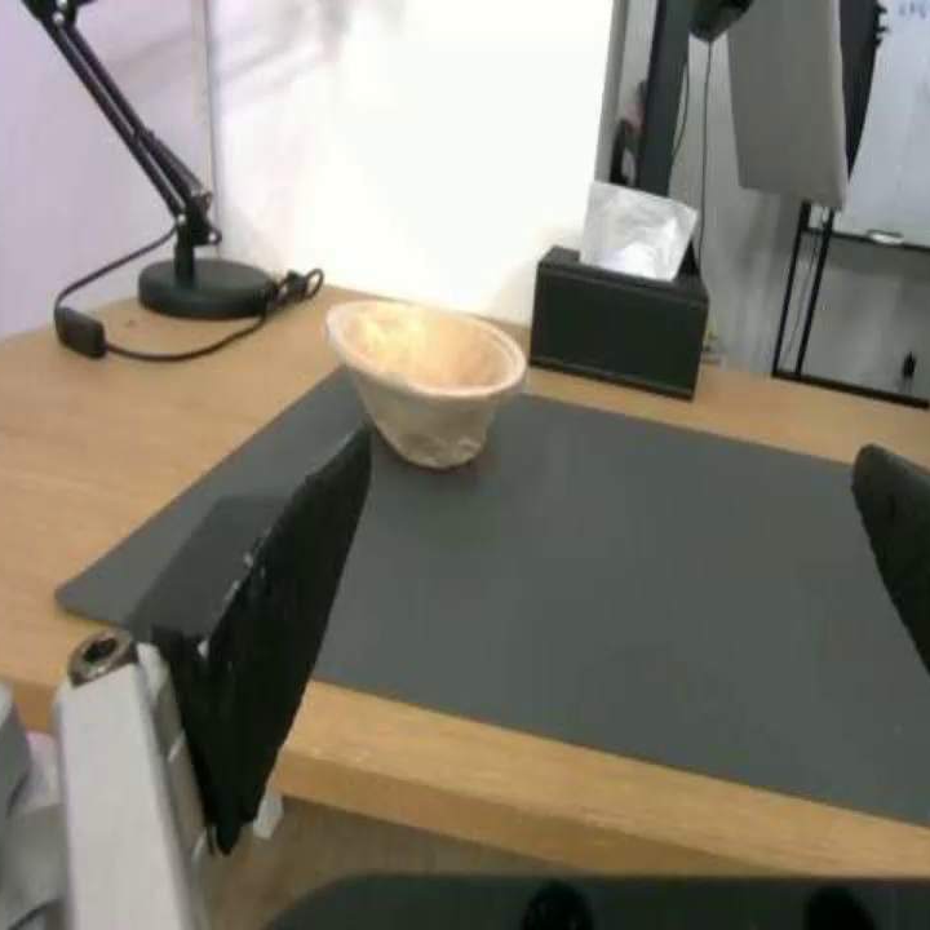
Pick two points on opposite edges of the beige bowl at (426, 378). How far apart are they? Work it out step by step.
Actual span ≈ 16.0 cm
Edge pixels: (327, 316), (491, 419)
Span in pixels = √((491 - 327)² + (419 - 316)²) = 194 px
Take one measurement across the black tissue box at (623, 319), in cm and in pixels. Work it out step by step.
Actual span ≈ 19.7 cm
Edge pixels: (534, 312), (705, 327)
Span in pixels = √((705 - 534)² + (327 - 312)²) = 172 px
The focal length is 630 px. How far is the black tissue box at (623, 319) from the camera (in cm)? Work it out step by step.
Depth = focal length · actual span / span in pixels = 630 · 19.7 / 172 = 72.2 cm
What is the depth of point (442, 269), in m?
0.901
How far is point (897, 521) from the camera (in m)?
0.121
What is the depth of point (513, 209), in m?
0.867
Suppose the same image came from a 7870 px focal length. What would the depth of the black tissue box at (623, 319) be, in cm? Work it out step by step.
Depth = focal length · actual span / span in pixels = 7870 · 19.7 / 172 = 901.4 cm
